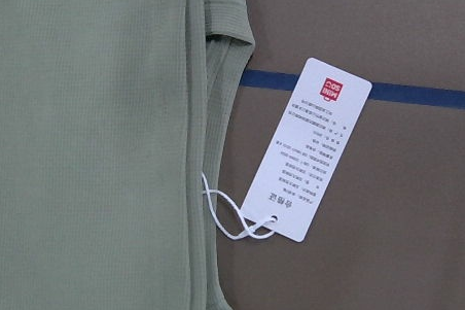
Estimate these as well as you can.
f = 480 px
[request] Before I pick it up, is the tag located at <328, 98> wider than 2.8 centimetres?
[reply] Yes.
[request] I need the length of the tag located at <328, 98>. I need it in cm. Roughly is fine. Say it as you would aloud.
[reply] Ten centimetres.
[request] how far away is the tag located at <328, 98> from the camera in this shot
I need it in cm. Roughly is fine. Say it as you would aloud.
[reply] Twenty-seven centimetres.
